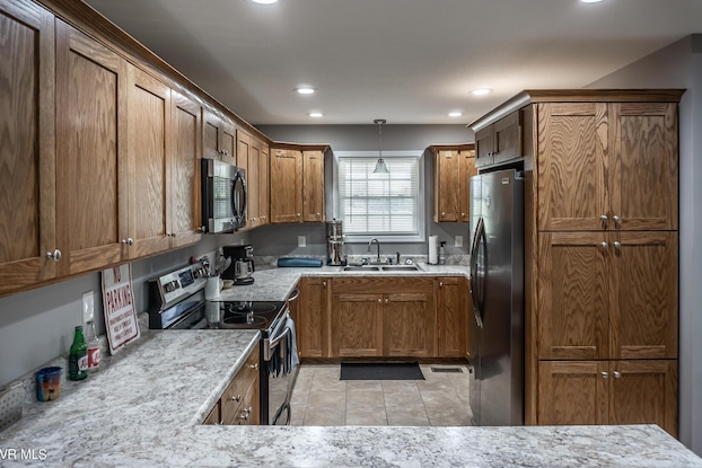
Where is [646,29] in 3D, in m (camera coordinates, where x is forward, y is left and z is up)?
(2.59, -1.56, 1.08)

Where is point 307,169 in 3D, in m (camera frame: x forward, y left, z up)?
(5.19, 0.46, 0.68)

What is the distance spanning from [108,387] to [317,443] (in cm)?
97

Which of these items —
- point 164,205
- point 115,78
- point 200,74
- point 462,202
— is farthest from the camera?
point 462,202

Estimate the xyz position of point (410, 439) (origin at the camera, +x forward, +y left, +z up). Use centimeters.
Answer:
(127, -15, -53)

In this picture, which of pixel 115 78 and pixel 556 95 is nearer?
pixel 115 78

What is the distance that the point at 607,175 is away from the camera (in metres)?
2.66

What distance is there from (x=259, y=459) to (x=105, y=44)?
4.72 ft

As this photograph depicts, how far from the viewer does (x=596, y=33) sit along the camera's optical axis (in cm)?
265

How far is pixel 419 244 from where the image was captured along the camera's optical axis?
555 cm

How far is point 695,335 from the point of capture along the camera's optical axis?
2.67 m

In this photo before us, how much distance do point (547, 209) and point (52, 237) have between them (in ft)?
7.56

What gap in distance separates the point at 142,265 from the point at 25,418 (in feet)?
4.31

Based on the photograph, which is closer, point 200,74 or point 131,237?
point 131,237

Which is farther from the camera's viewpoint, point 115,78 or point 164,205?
point 164,205

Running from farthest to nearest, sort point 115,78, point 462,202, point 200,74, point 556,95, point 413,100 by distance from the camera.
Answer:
point 462,202
point 413,100
point 200,74
point 556,95
point 115,78

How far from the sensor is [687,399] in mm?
2688

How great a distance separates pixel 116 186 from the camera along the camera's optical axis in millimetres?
1741

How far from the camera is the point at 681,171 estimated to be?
2.68 metres

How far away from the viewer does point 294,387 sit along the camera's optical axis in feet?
13.9

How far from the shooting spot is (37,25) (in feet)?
4.25

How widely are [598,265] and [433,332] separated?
231 centimetres

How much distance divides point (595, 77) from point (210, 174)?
9.16 ft
